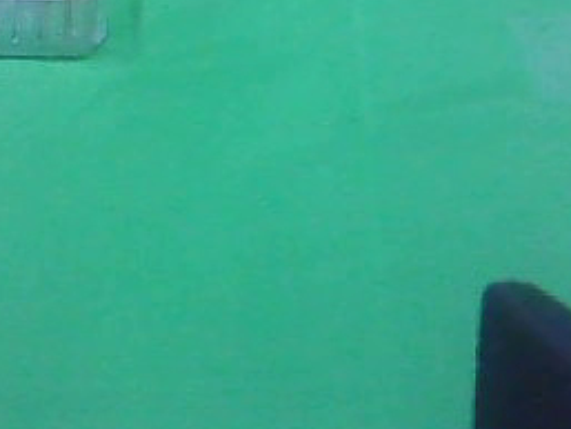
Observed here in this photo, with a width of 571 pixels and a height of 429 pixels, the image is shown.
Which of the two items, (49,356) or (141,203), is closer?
(49,356)

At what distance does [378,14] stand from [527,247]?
124 mm

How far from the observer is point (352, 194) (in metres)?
0.436

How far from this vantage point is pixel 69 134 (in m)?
0.434

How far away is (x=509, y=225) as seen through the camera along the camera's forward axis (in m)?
0.438

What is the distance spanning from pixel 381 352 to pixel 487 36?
162 mm

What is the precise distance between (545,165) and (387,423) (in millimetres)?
131

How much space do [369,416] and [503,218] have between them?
9.9 centimetres

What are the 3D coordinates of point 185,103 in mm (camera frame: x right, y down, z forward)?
(-40, -45, 450)

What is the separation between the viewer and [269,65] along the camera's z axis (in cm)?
46.6

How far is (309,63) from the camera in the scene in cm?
46.9

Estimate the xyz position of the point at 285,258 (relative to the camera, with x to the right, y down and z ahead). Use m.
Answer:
(0.000, 0.016, 0.417)

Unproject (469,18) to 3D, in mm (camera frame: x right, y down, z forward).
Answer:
(81, -86, 495)

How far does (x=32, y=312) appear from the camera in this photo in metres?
0.391

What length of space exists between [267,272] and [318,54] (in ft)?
0.359

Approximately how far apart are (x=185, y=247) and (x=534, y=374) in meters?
0.309

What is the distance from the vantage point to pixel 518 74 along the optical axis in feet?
1.577

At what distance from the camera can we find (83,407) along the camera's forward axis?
37.6 centimetres

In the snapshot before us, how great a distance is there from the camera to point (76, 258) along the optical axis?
405mm
